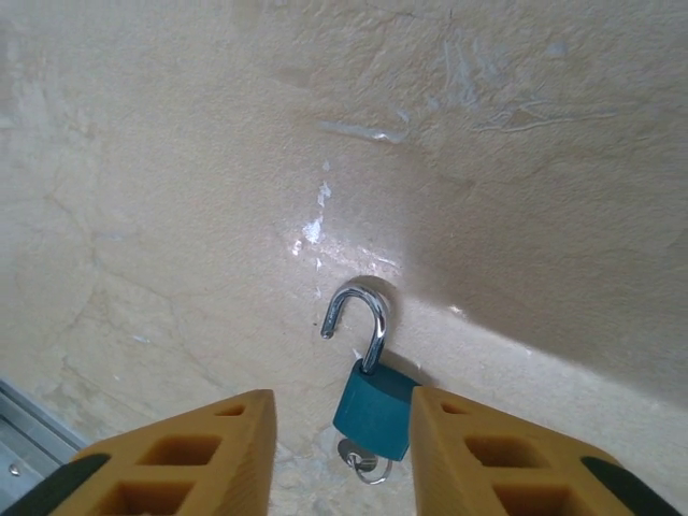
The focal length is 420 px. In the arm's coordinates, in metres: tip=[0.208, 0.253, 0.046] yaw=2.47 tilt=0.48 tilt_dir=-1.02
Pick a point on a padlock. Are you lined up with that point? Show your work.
Padlock: pixel (375, 410)
Spot straight below the gripper: (399, 337)
Offset right in the picture ~ -0.003 m
Offset up in the picture ~ -0.020 m
Picture right, in the arm's axes = (cos(yaw), sin(yaw)) = (cos(2.47), sin(2.47)) = (-0.783, 0.622)
Picture up, in the arm's axes = (-sin(yaw), cos(yaw)) = (-0.622, -0.783)
Move = offset right * picture right + offset up * picture up = -0.003 * (-0.783, 0.622) + (-0.020) * (-0.622, -0.783) = (0.015, 0.014) m
Goal = tip + move = (0.208, 0.253) + (0.015, 0.014) = (0.223, 0.267) m
Distance to move = sqrt(0.015**2 + 0.014**2) = 0.021 m
Lined up (within 0.02 m)? 0.021 >= 0.02, so no
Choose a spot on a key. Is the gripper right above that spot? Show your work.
Key: pixel (363, 463)
Spot straight below the gripper: (399, 337)
Offset right in the picture ~ -0.010 m
Offset up in the picture ~ -0.052 m
Picture right, in the arm's axes = (cos(yaw), sin(yaw)) = (cos(2.47), sin(2.47)) = (-0.783, 0.622)
Picture up, in the arm's axes = (-sin(yaw), cos(yaw)) = (-0.622, -0.783)
Move = offset right * picture right + offset up * picture up = -0.010 * (-0.783, 0.622) + (-0.052) * (-0.622, -0.783) = (0.040, 0.034) m
Goal = tip + move = (0.208, 0.253) + (0.040, 0.034) = (0.248, 0.287) m
Distance to move = sqrt(0.040**2 + 0.034**2) = 0.052 m
Lined up (within 0.02 m)? 0.052 >= 0.02, so no
